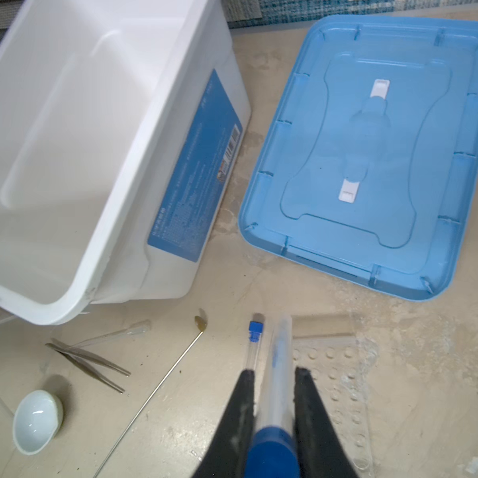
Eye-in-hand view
width across the white dish: 6.2 cm
depth at the dropper: 36.0 cm
distance the dropper at pixel (116, 333) to the spoon-tipped rod at pixel (161, 381): 9.3 cm
depth of the spoon-tipped rod: 32.6 cm
the white dish camera range: 34.3 cm
